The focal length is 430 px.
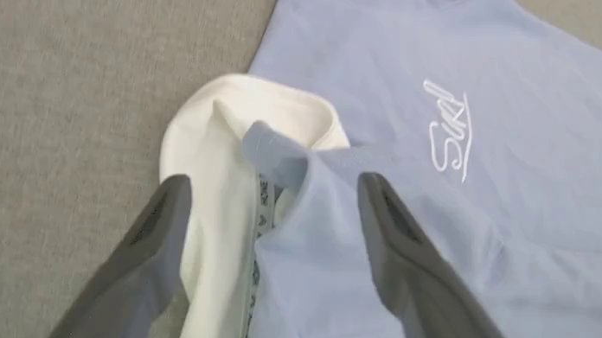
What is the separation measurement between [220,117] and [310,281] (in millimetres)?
88

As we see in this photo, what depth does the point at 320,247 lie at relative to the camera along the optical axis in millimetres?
189

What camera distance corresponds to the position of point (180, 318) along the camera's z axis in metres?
0.190

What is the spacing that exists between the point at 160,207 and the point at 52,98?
123 mm

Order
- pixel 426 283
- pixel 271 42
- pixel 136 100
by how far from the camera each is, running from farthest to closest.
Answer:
1. pixel 271 42
2. pixel 136 100
3. pixel 426 283

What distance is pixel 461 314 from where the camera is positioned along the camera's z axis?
0.230ft

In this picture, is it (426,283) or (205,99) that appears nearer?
(426,283)

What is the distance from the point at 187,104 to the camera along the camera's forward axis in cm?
19.7

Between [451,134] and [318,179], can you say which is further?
[451,134]

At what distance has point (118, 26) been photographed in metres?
0.198

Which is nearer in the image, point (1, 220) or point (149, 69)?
point (1, 220)

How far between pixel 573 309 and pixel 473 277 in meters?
0.111

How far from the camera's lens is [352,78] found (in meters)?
0.250

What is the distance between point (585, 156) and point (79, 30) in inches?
14.04

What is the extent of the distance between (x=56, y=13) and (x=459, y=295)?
0.206 m

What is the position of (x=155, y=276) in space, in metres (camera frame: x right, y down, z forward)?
(-0.028, 0.021, 0.080)

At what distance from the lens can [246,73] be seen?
223 mm

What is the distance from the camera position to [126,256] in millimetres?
80

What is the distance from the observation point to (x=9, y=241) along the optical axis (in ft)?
0.538

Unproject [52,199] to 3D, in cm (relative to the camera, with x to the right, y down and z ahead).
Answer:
(-10.8, 1.3, 17.3)

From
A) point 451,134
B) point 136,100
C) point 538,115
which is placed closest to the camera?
point 136,100

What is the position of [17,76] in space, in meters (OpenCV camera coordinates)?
(-0.127, -0.042, 0.175)

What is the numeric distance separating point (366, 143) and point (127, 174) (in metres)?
0.131
